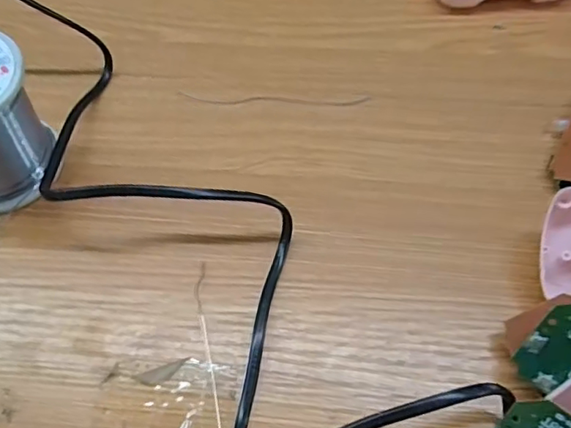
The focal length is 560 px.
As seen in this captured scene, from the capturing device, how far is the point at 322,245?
26.9 cm

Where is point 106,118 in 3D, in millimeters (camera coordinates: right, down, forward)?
(-101, -52, 307)

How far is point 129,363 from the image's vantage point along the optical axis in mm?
233

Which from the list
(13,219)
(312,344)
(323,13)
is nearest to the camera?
(312,344)

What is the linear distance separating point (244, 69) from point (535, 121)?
0.164m

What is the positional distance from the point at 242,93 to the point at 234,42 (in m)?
0.043

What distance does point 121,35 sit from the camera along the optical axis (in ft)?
1.120

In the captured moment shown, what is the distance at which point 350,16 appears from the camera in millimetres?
362

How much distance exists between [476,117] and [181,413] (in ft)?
0.724

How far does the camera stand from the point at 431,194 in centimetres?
28.9

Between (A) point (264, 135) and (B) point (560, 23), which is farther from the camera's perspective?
(B) point (560, 23)

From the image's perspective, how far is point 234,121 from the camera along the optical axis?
1.024 feet

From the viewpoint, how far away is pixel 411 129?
1.024 ft

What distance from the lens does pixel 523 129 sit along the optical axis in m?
0.316

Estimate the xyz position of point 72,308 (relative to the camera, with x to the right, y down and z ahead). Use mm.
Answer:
(-99, 44, 246)

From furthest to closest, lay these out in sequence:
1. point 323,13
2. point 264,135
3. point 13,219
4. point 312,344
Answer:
point 323,13 > point 264,135 > point 13,219 > point 312,344

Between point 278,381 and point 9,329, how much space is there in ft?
0.404

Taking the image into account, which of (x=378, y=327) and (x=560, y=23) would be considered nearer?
(x=378, y=327)

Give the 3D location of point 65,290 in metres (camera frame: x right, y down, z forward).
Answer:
(-0.104, 0.036, 0.251)

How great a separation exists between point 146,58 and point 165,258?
0.137 metres

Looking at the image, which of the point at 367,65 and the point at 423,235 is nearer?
the point at 423,235

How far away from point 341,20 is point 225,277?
0.623 feet

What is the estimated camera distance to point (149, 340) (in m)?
0.239
